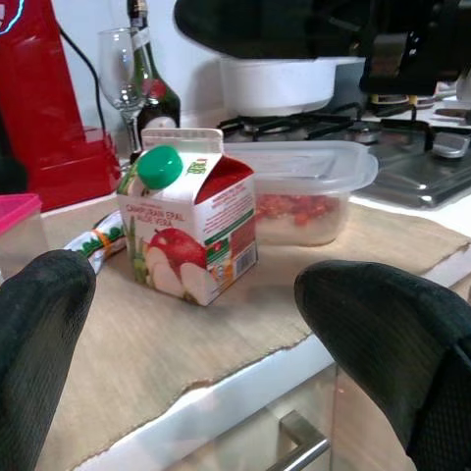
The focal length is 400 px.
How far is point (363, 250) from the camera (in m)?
0.295
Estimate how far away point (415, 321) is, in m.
0.066
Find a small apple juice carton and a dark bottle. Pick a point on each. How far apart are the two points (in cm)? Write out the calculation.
Small apple juice carton: at (186, 201), depth ≈ 22.4 cm
Dark bottle: at (160, 112), depth ≈ 60.7 cm
Difference in the image plane ≈ 17.1 cm
Depth difference = 60.7 − 22.4 = 38.3 cm
Straight-line distance = √(difference in the image plane² + depth difference²) = √(17.1² + 38.3²) = 41.9 cm
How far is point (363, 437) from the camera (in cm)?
34.4
